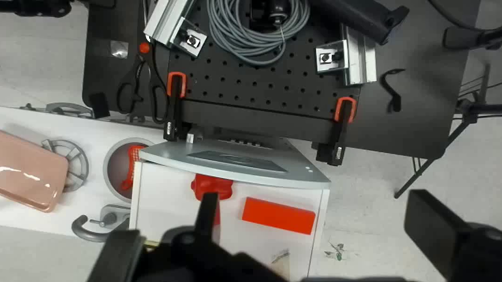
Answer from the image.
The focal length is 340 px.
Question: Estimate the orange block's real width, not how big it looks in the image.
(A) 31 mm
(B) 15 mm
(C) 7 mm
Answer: A

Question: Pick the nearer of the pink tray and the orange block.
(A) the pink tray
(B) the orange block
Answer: B

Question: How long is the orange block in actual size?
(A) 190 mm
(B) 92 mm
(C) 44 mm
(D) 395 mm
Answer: B

